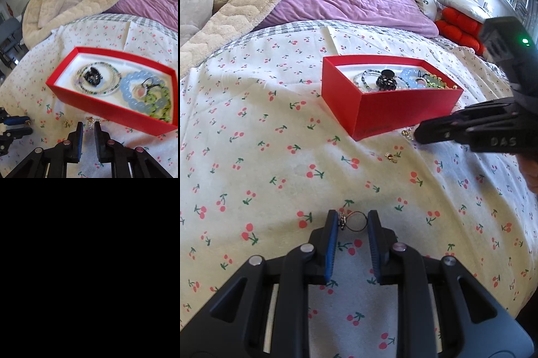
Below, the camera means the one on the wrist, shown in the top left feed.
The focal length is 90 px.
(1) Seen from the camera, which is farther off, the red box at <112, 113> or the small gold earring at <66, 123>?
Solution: the small gold earring
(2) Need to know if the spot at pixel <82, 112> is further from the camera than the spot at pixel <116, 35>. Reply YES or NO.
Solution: NO
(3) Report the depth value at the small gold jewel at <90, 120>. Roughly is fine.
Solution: about 5 inches
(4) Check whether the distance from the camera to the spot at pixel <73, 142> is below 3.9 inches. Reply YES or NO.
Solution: YES
